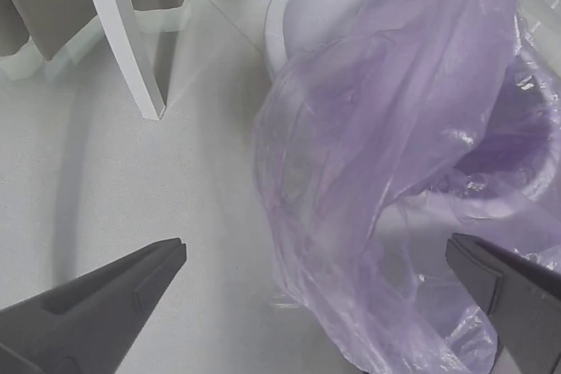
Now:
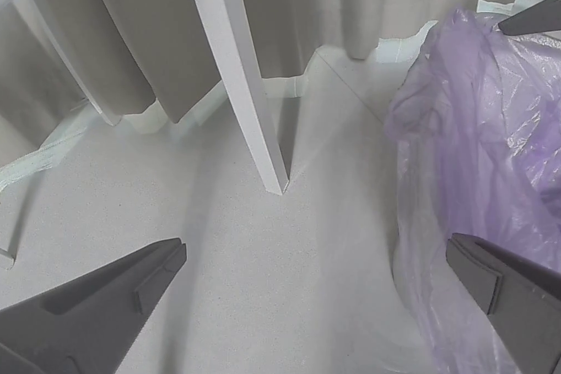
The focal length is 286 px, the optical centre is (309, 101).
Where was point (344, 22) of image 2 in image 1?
out of view
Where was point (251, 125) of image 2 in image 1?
[118, 36]
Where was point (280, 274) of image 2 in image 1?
[162, 195]
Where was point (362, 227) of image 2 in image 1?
[239, 143]
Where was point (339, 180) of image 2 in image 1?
[215, 103]
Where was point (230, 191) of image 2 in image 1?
[107, 123]
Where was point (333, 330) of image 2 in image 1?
[218, 243]
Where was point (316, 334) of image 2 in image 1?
[202, 249]
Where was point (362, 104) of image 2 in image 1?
[240, 35]
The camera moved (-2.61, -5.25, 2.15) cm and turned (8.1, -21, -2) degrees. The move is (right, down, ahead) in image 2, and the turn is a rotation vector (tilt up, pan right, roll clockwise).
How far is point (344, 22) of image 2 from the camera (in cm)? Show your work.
Same point in image 1: out of view, so can't triangulate
Depth ≈ 49.4 cm
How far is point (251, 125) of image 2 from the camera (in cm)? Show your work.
Same point in image 1: (118, 36)
Lens distortion: too large to triangulate
Depth ≈ 27.6 cm
